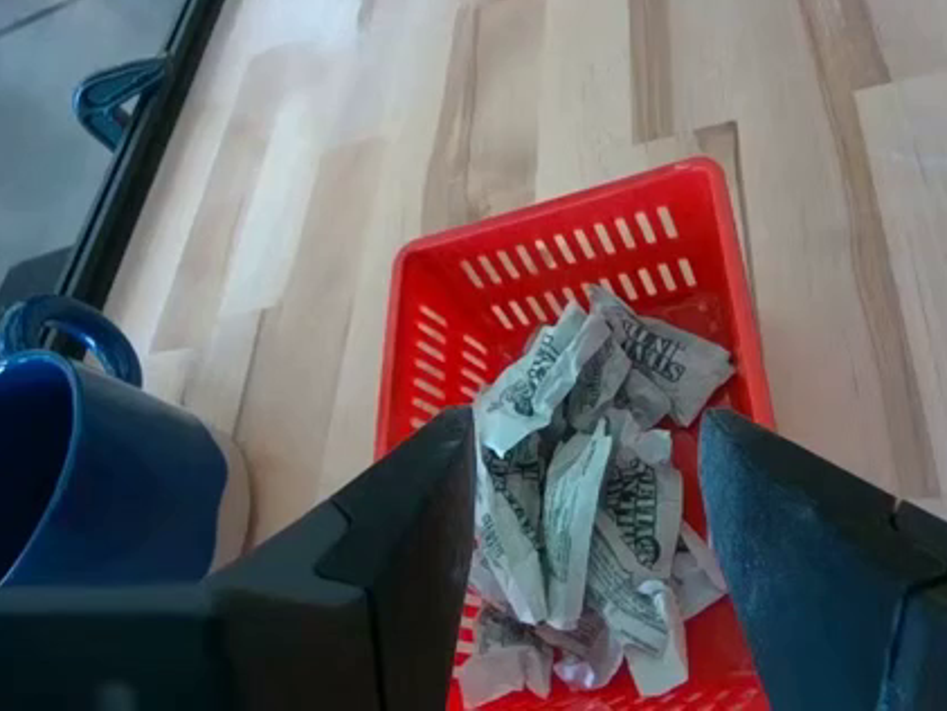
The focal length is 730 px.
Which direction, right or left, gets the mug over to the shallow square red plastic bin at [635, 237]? right
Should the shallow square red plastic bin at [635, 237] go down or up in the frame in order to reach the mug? down
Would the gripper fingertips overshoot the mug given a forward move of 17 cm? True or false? True.
